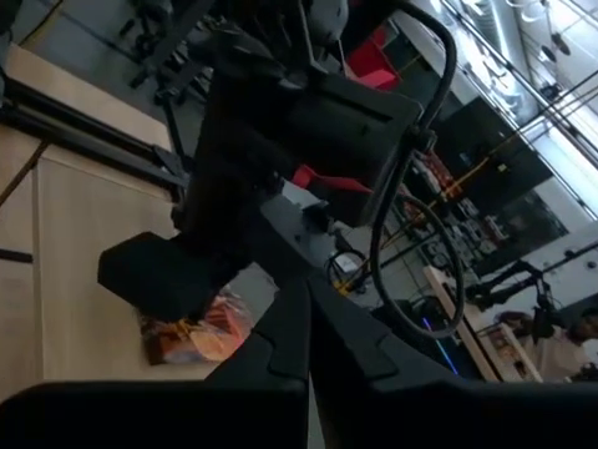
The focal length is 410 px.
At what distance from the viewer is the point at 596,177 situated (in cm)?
405.5

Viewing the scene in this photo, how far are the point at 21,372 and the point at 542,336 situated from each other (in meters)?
2.76

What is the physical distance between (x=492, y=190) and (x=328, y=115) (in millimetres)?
2557

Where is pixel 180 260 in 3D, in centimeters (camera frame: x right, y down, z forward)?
(-7.7, 2.3, 25.6)

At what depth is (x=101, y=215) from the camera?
13.23 inches

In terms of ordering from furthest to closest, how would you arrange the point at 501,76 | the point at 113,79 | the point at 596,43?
the point at 501,76
the point at 596,43
the point at 113,79

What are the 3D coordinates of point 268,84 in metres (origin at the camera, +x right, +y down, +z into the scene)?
(-0.018, -0.081, 0.236)

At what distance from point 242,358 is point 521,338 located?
281.1cm

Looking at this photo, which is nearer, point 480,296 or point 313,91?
point 313,91

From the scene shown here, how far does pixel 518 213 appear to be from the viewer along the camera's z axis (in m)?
4.22

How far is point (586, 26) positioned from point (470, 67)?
1.08 meters

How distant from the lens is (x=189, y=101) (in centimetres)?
284.1

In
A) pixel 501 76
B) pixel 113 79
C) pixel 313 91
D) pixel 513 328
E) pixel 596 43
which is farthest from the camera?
pixel 501 76

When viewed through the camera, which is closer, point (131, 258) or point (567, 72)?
point (131, 258)

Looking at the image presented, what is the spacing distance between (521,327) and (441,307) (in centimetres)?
54.5

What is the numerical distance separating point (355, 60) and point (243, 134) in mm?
2668

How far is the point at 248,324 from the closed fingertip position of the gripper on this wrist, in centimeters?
30.1

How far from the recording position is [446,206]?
255.8 centimetres

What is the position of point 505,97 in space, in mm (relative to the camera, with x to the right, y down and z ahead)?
(2242, -1382, 4609)

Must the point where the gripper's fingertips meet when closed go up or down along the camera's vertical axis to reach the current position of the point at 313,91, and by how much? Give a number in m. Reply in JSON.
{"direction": "up", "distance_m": 0.096}

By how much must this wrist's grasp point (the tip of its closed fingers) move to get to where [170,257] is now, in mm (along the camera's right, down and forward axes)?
(-84, 2, 142)

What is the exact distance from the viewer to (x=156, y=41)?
2420 mm

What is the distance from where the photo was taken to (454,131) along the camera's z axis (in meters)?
2.72

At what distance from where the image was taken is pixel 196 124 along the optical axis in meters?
2.73

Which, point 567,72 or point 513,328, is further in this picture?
point 567,72

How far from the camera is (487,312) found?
2.54 metres

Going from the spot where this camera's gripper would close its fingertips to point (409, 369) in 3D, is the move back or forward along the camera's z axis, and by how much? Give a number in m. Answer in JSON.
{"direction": "back", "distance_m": 0.048}
